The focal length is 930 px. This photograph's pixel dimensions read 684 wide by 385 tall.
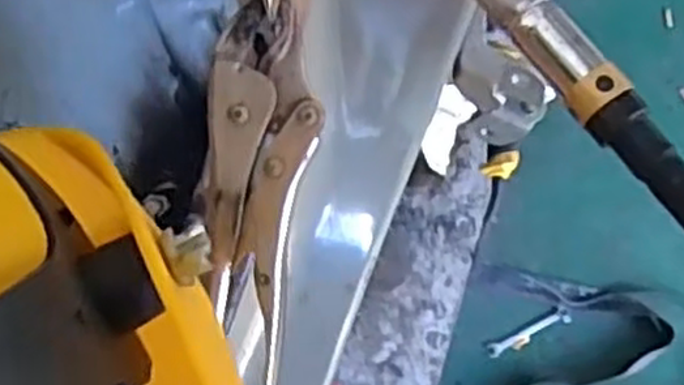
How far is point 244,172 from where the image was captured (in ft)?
1.288

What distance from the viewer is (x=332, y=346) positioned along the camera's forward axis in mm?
654

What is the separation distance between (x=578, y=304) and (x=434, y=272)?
613 millimetres

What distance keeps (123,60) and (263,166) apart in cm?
44.1

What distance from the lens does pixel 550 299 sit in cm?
166.5

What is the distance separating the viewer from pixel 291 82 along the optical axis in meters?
0.392

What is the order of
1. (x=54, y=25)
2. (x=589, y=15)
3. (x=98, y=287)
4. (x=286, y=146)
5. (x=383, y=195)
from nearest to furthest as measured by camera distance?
(x=98, y=287), (x=286, y=146), (x=383, y=195), (x=54, y=25), (x=589, y=15)

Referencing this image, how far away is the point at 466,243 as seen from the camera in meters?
1.164

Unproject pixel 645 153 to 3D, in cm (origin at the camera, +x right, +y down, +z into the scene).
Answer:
(11.1, -1.4, 34.4)

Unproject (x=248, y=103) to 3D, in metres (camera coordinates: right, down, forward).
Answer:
(-0.039, -0.037, 0.391)

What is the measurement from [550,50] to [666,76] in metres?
1.583

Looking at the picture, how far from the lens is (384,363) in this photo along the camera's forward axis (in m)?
1.113

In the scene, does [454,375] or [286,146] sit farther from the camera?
[454,375]

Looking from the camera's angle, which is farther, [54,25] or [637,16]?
[637,16]

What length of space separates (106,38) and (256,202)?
44.9cm

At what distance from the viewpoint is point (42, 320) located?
171mm

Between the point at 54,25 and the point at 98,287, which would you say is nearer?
the point at 98,287

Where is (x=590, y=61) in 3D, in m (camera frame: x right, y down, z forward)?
(0.094, -0.049, 0.352)

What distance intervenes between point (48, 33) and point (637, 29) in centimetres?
134.2

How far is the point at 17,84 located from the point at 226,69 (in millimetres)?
475

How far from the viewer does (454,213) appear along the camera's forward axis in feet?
3.860

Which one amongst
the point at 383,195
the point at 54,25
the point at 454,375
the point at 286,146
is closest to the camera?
the point at 286,146

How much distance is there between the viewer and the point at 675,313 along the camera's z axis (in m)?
1.668
